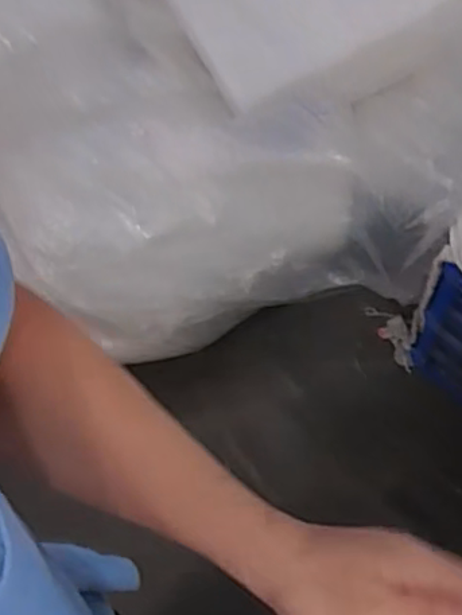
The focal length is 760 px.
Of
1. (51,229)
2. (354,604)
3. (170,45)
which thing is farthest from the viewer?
(170,45)

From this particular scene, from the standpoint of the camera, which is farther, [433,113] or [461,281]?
[433,113]

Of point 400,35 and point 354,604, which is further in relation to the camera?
point 400,35

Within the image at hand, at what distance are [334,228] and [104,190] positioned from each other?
389 mm

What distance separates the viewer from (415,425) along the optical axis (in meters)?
1.51

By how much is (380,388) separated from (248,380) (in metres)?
0.28

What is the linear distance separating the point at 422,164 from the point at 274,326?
0.46 meters

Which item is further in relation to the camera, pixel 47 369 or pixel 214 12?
pixel 214 12

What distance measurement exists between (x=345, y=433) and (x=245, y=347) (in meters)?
0.27

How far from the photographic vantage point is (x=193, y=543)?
43.0 centimetres

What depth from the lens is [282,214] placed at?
1.27 m

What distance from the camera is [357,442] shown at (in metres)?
1.52

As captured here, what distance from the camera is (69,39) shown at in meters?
1.47

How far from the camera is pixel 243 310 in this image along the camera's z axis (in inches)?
53.99

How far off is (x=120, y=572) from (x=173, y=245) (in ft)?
2.26

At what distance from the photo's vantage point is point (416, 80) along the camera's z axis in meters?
1.45

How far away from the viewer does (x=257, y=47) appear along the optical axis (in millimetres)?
1497

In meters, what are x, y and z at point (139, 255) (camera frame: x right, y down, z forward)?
(-0.137, -0.077, 1.196)

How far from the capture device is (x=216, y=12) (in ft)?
5.08

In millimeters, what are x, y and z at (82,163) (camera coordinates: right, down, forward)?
(-217, -211, 1189)

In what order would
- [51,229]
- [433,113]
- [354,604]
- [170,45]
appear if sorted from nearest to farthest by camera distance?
[354,604], [51,229], [433,113], [170,45]

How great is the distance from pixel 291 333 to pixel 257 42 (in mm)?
564

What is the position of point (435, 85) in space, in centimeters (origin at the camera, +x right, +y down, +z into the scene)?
(38.9, -41.8, 145.4)
